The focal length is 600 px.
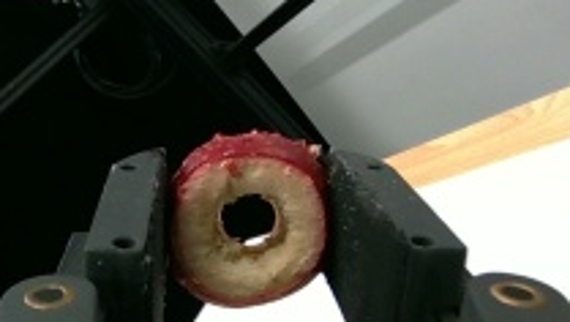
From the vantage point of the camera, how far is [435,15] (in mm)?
1524

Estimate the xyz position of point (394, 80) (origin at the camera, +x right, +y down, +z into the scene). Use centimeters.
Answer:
(28.9, -22.0, 167.8)

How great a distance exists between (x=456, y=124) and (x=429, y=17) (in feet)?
1.030

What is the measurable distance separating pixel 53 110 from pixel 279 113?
1.900 ft

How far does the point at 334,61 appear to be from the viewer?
1714 millimetres

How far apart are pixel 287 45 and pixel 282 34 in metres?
0.036

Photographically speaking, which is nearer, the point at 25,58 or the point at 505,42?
the point at 25,58

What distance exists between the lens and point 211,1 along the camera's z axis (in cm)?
149.8

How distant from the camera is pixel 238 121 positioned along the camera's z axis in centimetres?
155.4

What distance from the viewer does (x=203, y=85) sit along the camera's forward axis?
1532 millimetres

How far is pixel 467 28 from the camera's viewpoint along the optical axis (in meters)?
1.512

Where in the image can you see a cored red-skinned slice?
(249,219)

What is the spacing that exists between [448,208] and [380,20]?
123.7cm

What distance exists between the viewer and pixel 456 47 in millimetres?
1553

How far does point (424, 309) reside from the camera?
0.074 m

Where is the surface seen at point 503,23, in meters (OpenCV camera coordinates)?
(0.503, -0.323, 1.476)

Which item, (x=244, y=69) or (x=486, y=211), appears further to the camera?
(x=244, y=69)
